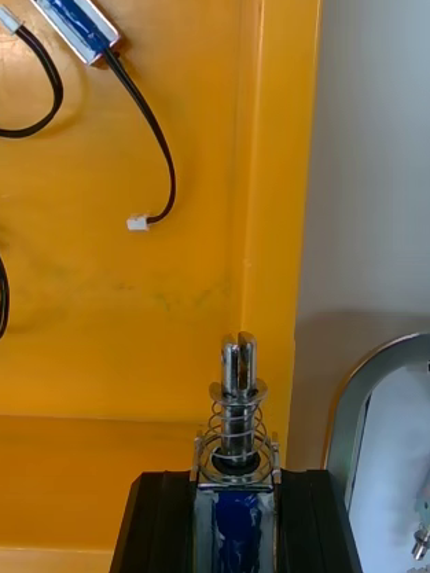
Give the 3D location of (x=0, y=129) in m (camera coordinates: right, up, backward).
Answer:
(-0.081, 0.059, -0.202)

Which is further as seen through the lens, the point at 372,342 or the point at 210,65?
the point at 372,342

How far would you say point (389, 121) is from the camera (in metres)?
0.200

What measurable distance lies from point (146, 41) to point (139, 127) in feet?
0.102

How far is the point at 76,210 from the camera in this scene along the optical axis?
21.4 centimetres

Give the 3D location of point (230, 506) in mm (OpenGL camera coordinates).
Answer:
(3, -38, -98)

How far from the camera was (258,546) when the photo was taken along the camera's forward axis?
0.100 meters

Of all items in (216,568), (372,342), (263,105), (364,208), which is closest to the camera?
(216,568)

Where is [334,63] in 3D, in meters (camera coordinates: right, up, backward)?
(0.045, 0.083, -0.193)

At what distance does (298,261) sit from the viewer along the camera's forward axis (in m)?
0.151

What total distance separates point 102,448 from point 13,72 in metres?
0.153

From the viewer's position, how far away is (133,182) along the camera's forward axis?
20.9 cm

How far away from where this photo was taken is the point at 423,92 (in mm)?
195

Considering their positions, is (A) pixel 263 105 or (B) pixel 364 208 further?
(B) pixel 364 208

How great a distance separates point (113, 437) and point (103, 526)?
0.047m

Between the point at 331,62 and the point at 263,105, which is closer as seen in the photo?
the point at 263,105

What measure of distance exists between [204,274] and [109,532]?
3.88 inches

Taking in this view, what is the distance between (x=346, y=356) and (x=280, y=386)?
3.12 inches

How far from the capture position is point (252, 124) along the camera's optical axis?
5.46 inches

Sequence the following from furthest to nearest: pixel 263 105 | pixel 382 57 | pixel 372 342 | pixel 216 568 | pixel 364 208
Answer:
pixel 372 342 > pixel 364 208 > pixel 382 57 > pixel 263 105 > pixel 216 568

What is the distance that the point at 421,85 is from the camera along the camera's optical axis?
195 millimetres

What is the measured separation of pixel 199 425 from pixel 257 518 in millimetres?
150

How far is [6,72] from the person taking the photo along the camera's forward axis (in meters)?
0.195
